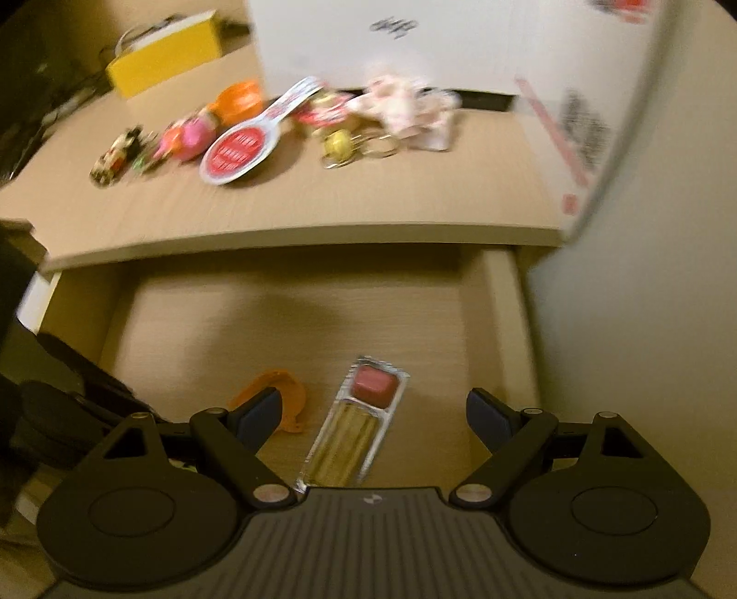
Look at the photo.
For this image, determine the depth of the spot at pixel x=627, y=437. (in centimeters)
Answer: 6.3 centimeters.
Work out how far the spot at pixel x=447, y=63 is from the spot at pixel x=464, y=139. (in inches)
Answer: 2.7 inches.
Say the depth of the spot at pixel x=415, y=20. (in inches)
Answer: 7.5 inches.
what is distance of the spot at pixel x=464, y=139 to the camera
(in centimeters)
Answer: 23.8 centimeters.
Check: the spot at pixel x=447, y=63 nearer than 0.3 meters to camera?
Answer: Yes.
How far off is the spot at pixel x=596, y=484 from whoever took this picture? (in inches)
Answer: 1.9 inches.
